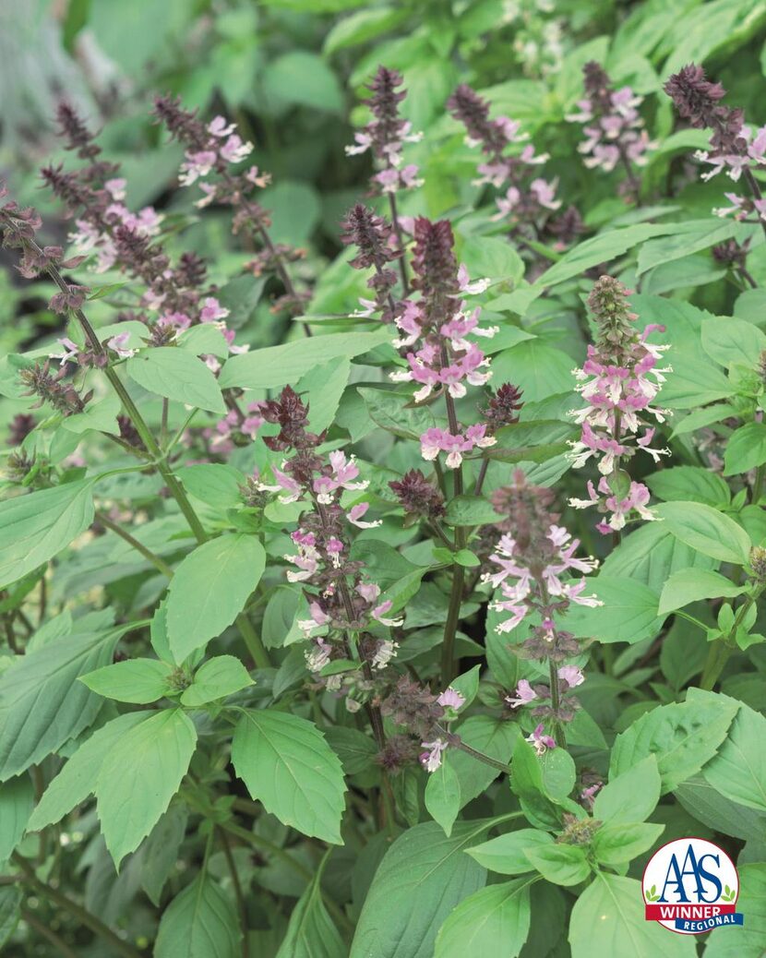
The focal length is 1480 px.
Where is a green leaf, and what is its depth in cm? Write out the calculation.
Pixel: (293, 358)
Edge pixels: (219, 379), (388, 333)
Apparent span = sqrt((388 - 219)**2 + (379 - 333)**2) = 175 px
True span ~ 7.1 cm
Depth = focal length * true span / apparent span = 1480 * 7.1 / 175 = 60.0 cm
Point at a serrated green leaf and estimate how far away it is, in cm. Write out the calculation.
Pixel: (142, 778)
Edge pixels: (109, 853), (178, 709)
Apparent span = sqrt((178 - 109)**2 + (853 - 709)**2) = 160 px
True span ~ 5.7 cm
Depth = focal length * true span / apparent span = 1480 * 5.7 / 160 = 52.7 cm
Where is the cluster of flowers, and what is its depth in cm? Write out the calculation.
Pixel: (327, 541)
Edge pixels: (286, 386), (366, 676)
Apparent span = sqrt((366 - 286)**2 + (676 - 386)**2) = 301 px
True span ~ 10.9 cm
Depth = focal length * true span / apparent span = 1480 * 10.9 / 301 = 53.6 cm
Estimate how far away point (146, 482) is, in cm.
73.7
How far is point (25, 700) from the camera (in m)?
0.610
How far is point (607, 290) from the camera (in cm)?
53.7
